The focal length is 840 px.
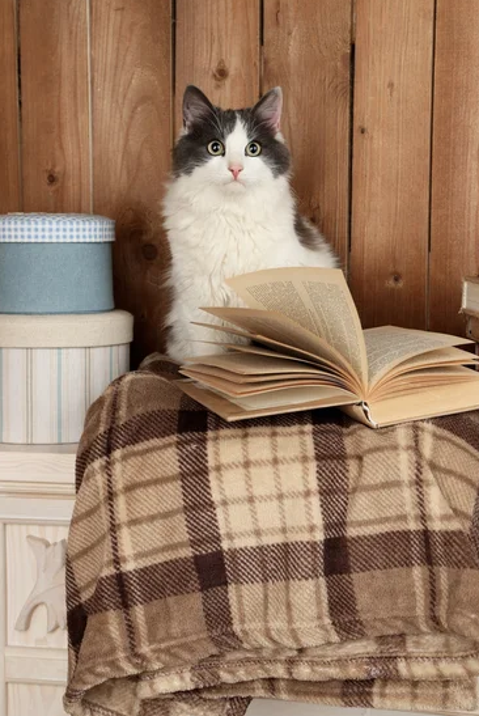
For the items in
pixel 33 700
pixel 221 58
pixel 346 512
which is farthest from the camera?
pixel 221 58

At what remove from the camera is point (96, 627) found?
36.3 inches

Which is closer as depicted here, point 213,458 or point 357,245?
point 213,458

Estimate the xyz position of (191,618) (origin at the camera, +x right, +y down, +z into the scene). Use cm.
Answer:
(-5, 28, 91)

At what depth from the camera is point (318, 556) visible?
92cm

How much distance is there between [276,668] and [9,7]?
1.17m

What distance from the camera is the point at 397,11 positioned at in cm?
139

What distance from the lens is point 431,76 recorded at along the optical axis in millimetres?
1398

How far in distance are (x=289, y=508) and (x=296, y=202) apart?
0.63 m

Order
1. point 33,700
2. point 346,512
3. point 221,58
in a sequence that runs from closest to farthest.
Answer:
point 346,512 < point 33,700 < point 221,58

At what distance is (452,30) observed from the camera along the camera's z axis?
4.53 ft

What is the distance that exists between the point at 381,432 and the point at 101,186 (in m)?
0.77

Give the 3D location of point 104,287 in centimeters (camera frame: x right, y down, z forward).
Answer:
(-21, -11, 131)

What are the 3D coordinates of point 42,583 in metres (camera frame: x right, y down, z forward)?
(-0.28, 0.32, 1.18)

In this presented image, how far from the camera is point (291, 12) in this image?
55.4 inches

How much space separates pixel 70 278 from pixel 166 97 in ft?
1.33

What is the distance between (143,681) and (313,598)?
206mm

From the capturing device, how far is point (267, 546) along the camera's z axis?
0.93 meters

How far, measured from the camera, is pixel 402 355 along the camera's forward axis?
3.26 feet

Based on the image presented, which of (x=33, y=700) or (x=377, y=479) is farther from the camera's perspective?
(x=33, y=700)

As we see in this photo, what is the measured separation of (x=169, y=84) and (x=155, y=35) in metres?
0.08

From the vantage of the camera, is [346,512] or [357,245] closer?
[346,512]

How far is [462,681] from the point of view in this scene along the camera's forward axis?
92 centimetres
